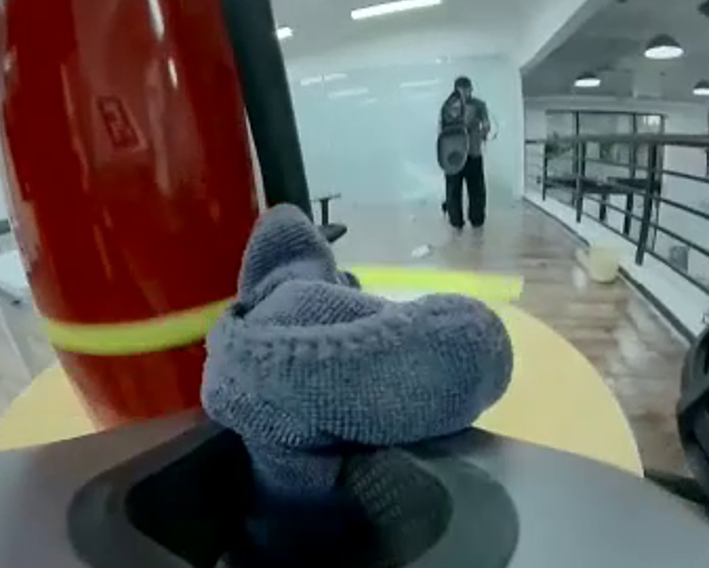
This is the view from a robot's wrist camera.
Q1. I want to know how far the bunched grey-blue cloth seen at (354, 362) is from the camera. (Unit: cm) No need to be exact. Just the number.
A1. 7

